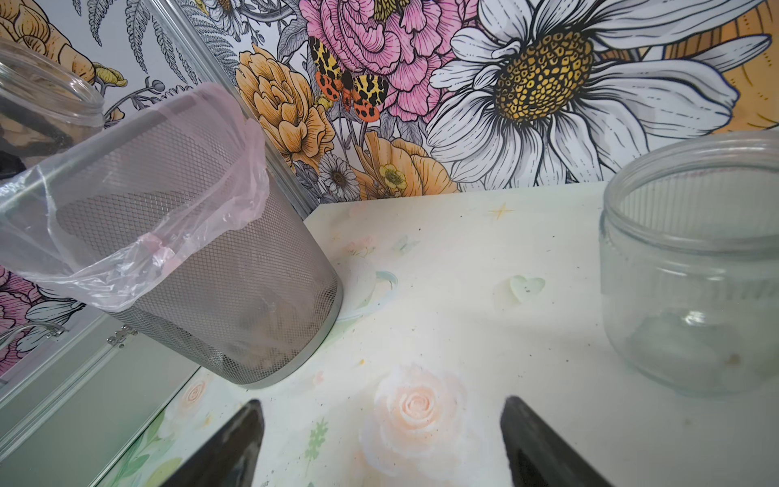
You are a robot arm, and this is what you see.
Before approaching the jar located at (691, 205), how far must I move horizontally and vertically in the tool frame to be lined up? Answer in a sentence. The alignment correction needed for the jar located at (691, 205) in the tool frame is 0.167 metres right and 0.044 metres up.
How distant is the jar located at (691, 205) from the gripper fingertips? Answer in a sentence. The straight-line distance between the gripper tips and the jar located at (691, 205) is 0.191 metres.
